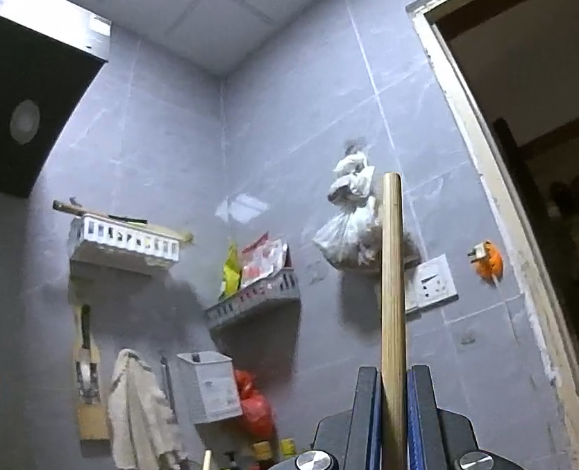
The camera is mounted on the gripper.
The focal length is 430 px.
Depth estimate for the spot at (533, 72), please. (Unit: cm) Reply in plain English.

It's about 155.7 cm away.

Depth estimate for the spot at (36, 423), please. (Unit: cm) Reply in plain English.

It's about 67.6 cm away.

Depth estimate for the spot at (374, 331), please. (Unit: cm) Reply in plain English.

It's about 87.5 cm away.

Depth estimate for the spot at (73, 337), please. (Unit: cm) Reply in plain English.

It's about 82.6 cm away.

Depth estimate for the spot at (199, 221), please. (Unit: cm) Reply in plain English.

It's about 125.1 cm away.

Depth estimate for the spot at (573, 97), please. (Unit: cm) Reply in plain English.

It's about 168.7 cm away.

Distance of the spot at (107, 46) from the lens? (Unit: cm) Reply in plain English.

About 62.6 cm.

